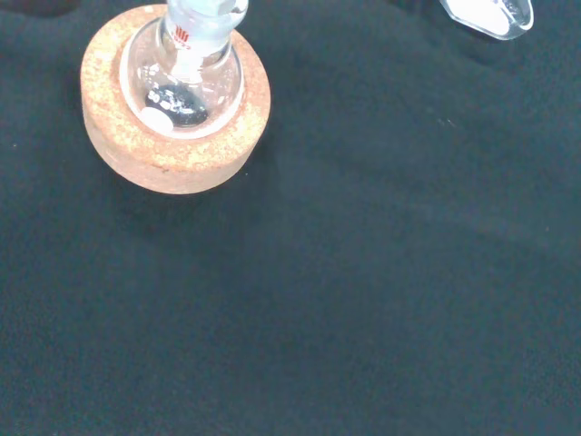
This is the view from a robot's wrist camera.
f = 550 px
Input: Is pixel x=312, y=84 farther from the camera than the small round-bottom flask @ x=183, y=76, or is it the other way around?
Output: pixel x=312, y=84
Input: 30 centimeters — is pixel x=155, y=122 closer than that to the camera?
Output: yes
Input: Calculate the distance from the small round-bottom flask @ x=183, y=76 to pixel x=11, y=254. I need it in centimetres.
Output: about 9.8 centimeters
Input: Depth estimate for pixel x=325, y=52, please. I need it in centimetres.
Output: about 30.1 centimeters
Input: Kindly provide the distance between pixel x=312, y=84 and pixel x=152, y=291. I need it in centimetres.
Output: about 13.6 centimeters
Input: Between pixel x=11, y=254 and pixel x=340, y=316, what's closest to the camera?
Output: pixel x=11, y=254
